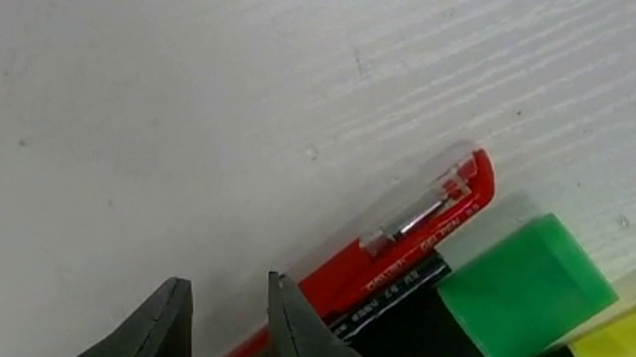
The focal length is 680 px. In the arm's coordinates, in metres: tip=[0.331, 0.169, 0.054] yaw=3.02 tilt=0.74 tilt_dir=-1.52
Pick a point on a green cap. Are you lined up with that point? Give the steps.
Green cap: pixel (532, 287)
Spot straight below the gripper: (250, 262)
Offset right in the image ≈ 0.067 m
Offset up in the image ≈ -0.002 m
Image right, in the arm's axes = (cos(yaw), sin(yaw)) = (cos(3.02), sin(3.02)) = (-0.993, 0.121)
Image up, in the arm's axes = (-sin(yaw), cos(yaw)) = (-0.121, -0.993)
Move = offset right * image right + offset up * image up = 0.067 * (-0.993, 0.121) + (-0.002) * (-0.121, -0.993) = (-0.066, 0.010) m
New position = tip + move = (0.331, 0.169) + (-0.066, 0.010) = (0.265, 0.179) m
Length of the move = sqrt((-0.066)^2 + 0.010^2) = 0.067 m
Lined up (within 0.02 m)? 0.067 >= 0.02, so no
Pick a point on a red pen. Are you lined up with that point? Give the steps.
Red pen: pixel (426, 210)
Spot straight below the gripper: (250, 262)
Offset right in the image ≈ 0.044 m
Offset up in the image ≈ 0.014 m
Image right, in the arm's axes = (cos(yaw), sin(yaw)) = (cos(3.02), sin(3.02)) = (-0.993, 0.121)
Image up, in the arm's axes = (-sin(yaw), cos(yaw)) = (-0.121, -0.993)
Move = offset right * image right + offset up * image up = 0.044 * (-0.993, 0.121) + 0.014 * (-0.121, -0.993) = (-0.045, -0.009) m
New position = tip + move = (0.331, 0.169) + (-0.045, -0.009) = (0.286, 0.160) m
Length of the move = sqrt((-0.045)^2 + (-0.009)^2) = 0.046 m
Lined up (within 0.02 m)? 0.046 >= 0.02, so no
